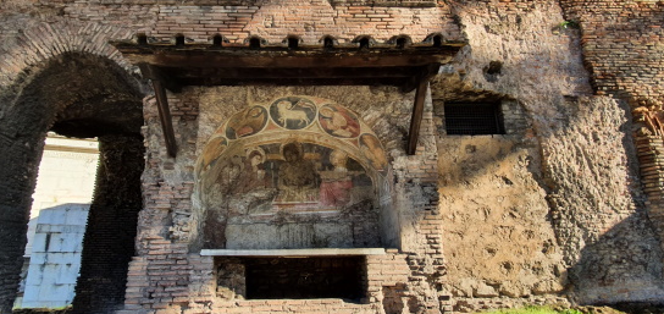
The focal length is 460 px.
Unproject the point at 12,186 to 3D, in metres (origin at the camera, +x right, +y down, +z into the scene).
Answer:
(-4.30, 0.40, 6.03)

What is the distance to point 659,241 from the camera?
5.95 meters

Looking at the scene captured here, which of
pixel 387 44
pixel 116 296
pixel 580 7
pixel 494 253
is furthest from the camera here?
pixel 116 296

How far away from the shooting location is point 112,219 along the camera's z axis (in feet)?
29.7

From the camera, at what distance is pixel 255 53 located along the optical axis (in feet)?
15.9

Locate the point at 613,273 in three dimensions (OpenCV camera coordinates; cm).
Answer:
(348, 144, 577)

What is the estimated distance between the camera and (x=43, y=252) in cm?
1356

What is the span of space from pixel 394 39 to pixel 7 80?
16.2 feet

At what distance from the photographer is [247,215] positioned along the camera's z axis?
605 cm

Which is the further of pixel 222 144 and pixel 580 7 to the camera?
pixel 580 7

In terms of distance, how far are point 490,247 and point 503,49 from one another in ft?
9.49

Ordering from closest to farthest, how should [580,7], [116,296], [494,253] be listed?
[494,253] → [580,7] → [116,296]

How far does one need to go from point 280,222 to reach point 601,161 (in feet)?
14.3

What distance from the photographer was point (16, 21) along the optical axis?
6.02m

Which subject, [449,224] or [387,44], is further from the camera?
[449,224]

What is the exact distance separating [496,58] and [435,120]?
1345mm

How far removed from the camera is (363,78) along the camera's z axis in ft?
18.6

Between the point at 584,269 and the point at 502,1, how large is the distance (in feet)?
13.1

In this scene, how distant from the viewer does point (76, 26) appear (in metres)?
5.99

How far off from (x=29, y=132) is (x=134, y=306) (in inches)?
126

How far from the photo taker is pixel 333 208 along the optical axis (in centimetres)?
612

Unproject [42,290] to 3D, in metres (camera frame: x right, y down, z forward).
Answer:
(-8.64, 3.97, 13.32)
